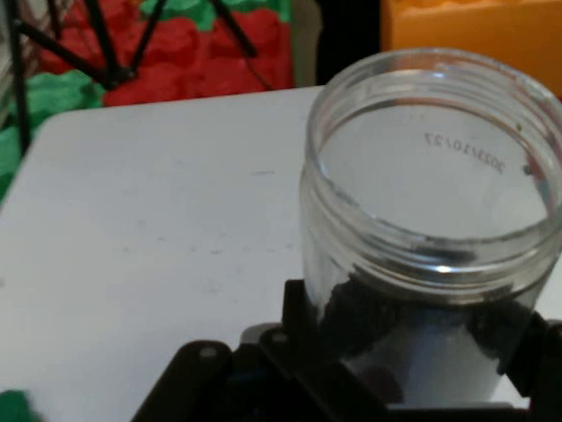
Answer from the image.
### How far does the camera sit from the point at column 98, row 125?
The depth of the point at column 98, row 125 is 31.0 inches.

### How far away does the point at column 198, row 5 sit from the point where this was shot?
From the viewpoint of this photo, the point at column 198, row 5 is 45.5 inches away.

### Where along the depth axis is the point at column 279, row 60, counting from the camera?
The point at column 279, row 60 is at a depth of 38.5 inches.

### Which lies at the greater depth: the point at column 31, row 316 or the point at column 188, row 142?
As for the point at column 31, row 316 and the point at column 188, row 142, the farther away is the point at column 188, row 142.

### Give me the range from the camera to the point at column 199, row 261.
From where the picture was taken, the point at column 199, row 261 is about 23.3 inches away.

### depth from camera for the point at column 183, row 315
The point at column 183, row 315 sits 21.6 inches from the camera.

